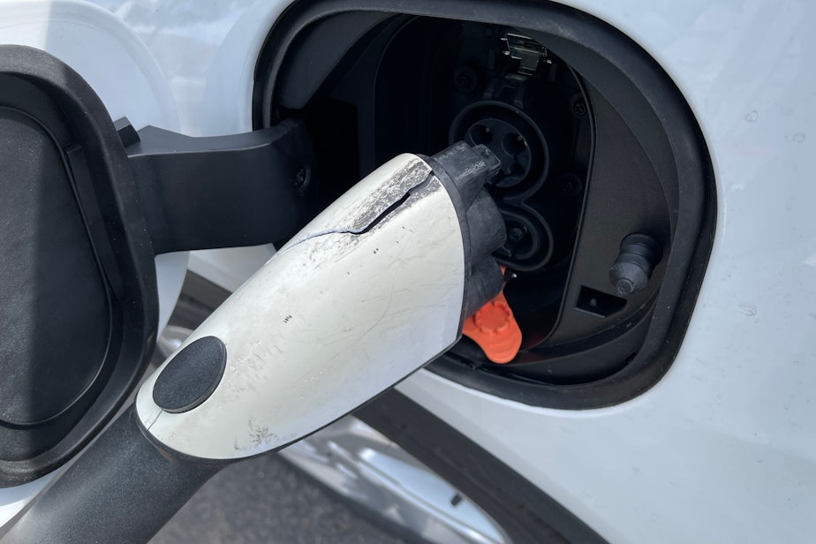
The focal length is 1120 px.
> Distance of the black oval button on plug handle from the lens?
~41 cm
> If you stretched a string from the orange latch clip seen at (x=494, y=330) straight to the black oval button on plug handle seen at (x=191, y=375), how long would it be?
~13 cm
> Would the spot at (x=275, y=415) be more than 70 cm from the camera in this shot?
No
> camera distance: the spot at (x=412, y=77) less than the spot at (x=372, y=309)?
No
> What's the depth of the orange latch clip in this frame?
~46 cm
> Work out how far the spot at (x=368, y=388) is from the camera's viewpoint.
~42 cm
